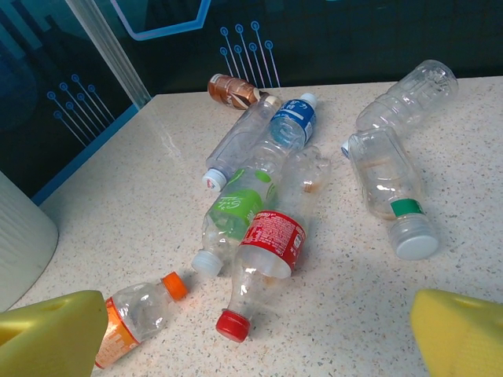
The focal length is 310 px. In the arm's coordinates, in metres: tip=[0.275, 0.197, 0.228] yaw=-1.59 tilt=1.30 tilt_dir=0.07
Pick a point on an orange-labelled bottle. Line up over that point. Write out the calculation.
Orange-labelled bottle: at (134, 318)
Spot straight below the gripper: below the image
Error right in the image ≈ -0.187 m
Error up in the image ≈ 0.098 m
Image right, in the arm's axes = (cos(yaw), sin(yaw)) = (cos(-1.59), sin(-1.59)) = (-0.019, -1.000)
Image up, in the arm's axes = (-sin(yaw), cos(yaw)) = (1.000, -0.019)
Move = error right × image right + error up × image up = -0.187 × (-0.019, -1.000) + 0.098 × (1.000, -0.019) = (0.102, 0.185) m
New position = tip + move = (0.275, 0.197) + (0.102, 0.185) = (0.377, 0.382) m
Length of the move = √(0.102² + 0.185²) = 0.211 m
Lined up before the move (within 0.02 m)? 0.211 ≥ 0.02, so no
